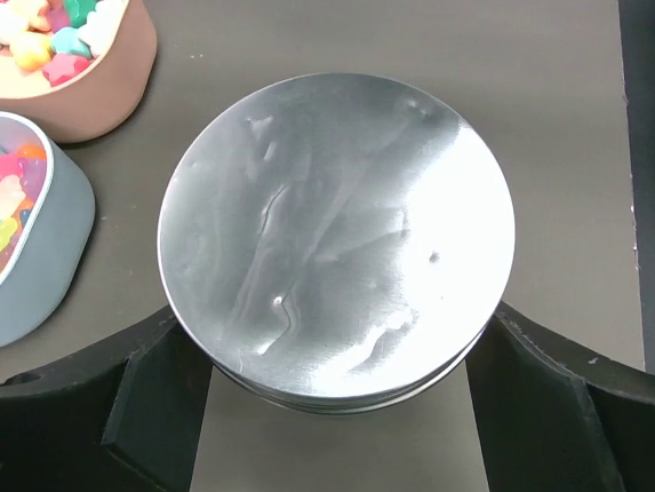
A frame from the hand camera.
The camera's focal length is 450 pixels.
| depth reading for the spot at (175,478) | 10.9 cm |
| depth separation the spot at (185,399) to the spot at (166,9) | 16.5 cm |
| proximity winner the spot at (137,454) vs the spot at (17,470) | the spot at (17,470) |
| camera range to the spot at (600,230) | 20.4 cm |
| depth reading for the spot at (313,82) | 11.9 cm |
